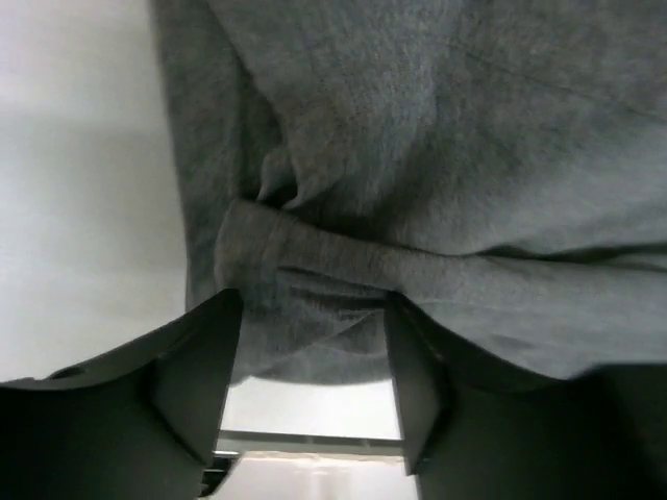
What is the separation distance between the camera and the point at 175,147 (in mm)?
128

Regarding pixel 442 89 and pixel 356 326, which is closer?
pixel 442 89

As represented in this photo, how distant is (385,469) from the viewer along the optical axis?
1.180 feet

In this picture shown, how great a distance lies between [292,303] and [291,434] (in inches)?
6.90

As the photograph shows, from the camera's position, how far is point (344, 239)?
0.485ft

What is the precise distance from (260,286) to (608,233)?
144 millimetres

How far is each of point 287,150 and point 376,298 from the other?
0.067m

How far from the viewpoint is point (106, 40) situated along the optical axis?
0.102 m

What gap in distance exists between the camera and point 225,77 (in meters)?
0.118

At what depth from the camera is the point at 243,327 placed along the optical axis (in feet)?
0.537

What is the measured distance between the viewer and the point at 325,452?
31.9 centimetres

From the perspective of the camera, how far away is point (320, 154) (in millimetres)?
130

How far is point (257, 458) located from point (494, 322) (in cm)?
21.8

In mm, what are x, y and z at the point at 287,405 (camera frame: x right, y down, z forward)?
(-26, 98, 256)

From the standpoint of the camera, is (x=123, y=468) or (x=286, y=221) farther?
(x=286, y=221)

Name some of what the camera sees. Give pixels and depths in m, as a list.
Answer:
- fabric [314, 261]: 0.147 m

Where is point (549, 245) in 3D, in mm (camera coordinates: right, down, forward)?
(93, -2, 167)

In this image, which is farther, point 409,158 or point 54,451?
point 409,158
